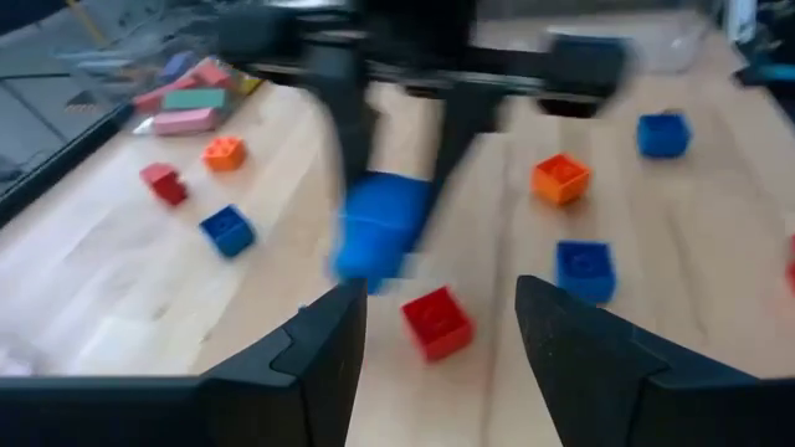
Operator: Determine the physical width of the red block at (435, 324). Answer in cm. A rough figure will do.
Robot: My estimate is 3 centimetres.
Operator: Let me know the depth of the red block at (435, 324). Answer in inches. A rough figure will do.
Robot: Depth: 9 inches.
